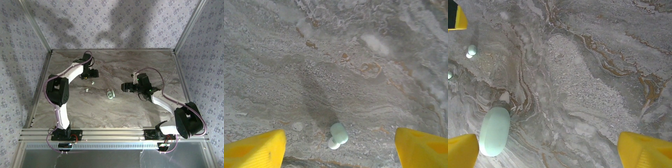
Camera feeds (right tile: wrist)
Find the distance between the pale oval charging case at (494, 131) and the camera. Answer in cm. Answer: Roughly 18.2 cm from the viewpoint.
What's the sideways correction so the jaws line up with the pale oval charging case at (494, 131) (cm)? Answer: I'd say 6.2 cm left.
